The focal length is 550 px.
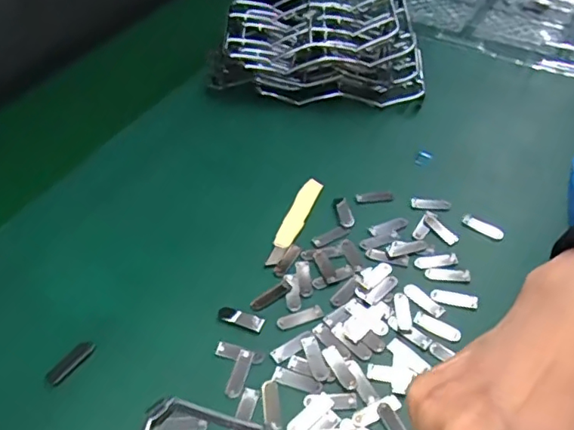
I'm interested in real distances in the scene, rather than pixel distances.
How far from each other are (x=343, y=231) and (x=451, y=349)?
0.11m

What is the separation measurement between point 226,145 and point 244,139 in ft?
0.05

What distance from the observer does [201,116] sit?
0.46 metres

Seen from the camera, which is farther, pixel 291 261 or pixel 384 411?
pixel 291 261

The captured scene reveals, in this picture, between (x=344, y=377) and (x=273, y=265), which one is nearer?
(x=344, y=377)

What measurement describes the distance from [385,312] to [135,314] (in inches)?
5.97

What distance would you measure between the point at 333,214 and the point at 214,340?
4.95 inches

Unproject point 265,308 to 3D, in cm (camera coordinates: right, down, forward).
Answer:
(-1.3, 5.7, 33.4)

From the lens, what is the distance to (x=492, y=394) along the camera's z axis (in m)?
0.21

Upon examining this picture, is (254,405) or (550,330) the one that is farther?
(254,405)

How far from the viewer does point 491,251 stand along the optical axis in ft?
1.17

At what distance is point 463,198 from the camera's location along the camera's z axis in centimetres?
39.5

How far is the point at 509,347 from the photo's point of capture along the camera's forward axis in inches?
8.90

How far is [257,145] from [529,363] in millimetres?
284

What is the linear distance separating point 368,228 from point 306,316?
3.30 inches

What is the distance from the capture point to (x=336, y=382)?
299 millimetres

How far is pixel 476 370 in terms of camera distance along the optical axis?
8.75 inches

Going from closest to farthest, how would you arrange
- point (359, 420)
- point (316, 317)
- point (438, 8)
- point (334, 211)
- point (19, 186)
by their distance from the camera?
point (359, 420)
point (316, 317)
point (334, 211)
point (438, 8)
point (19, 186)

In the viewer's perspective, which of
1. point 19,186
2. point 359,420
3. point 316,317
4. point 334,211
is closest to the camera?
point 359,420

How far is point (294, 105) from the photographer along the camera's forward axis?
0.47m

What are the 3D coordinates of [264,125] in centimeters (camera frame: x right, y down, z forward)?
(-1.9, -7.5, 46.0)

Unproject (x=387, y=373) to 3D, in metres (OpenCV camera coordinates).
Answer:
(0.056, 0.088, 0.303)

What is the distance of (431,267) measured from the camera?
0.35 meters
